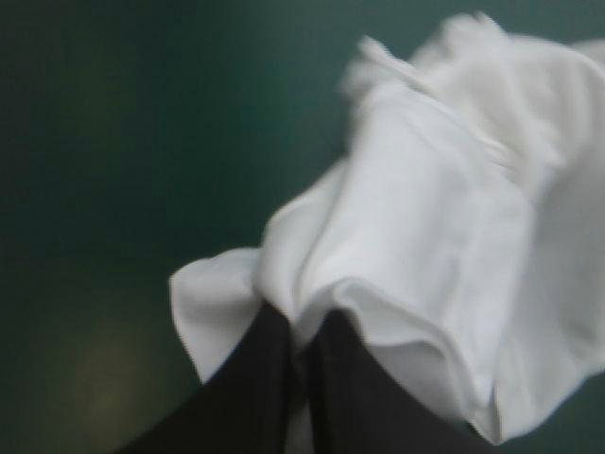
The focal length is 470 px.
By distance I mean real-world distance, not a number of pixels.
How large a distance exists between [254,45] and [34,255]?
0.752ft

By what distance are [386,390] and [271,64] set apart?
1.079 ft

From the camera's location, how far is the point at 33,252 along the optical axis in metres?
0.34

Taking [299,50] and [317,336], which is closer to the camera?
[317,336]

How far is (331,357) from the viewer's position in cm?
8.5

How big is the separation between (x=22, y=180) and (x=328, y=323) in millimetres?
339

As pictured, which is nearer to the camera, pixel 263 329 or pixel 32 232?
pixel 263 329

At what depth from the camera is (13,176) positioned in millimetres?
357

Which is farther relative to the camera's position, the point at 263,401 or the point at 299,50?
the point at 299,50

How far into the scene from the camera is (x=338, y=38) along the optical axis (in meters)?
0.37

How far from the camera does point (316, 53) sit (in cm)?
37.1

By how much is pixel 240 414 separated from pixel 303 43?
345 mm

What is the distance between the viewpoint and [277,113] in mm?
361

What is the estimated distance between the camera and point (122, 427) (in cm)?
32.0

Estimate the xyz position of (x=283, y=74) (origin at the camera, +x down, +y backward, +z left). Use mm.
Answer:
(-102, -368, 12)

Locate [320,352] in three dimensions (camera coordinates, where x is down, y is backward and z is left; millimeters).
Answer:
(28, -89, -4)

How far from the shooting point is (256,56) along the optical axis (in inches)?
14.67
